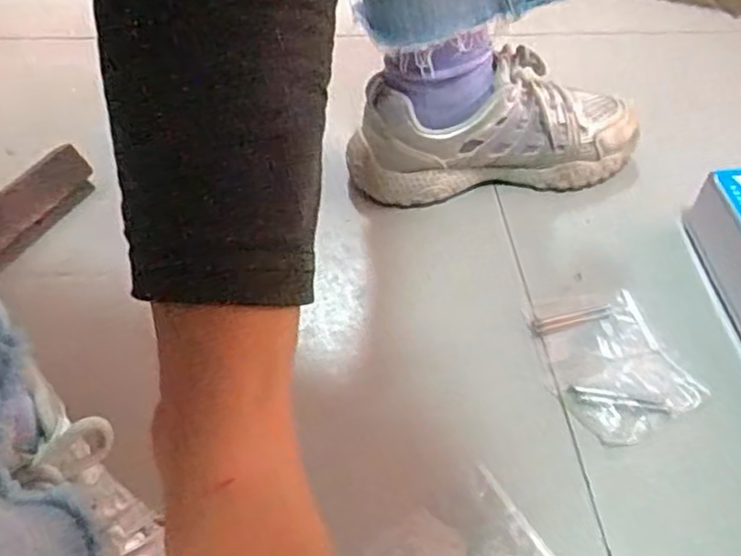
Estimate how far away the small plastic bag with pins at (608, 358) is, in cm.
46.3
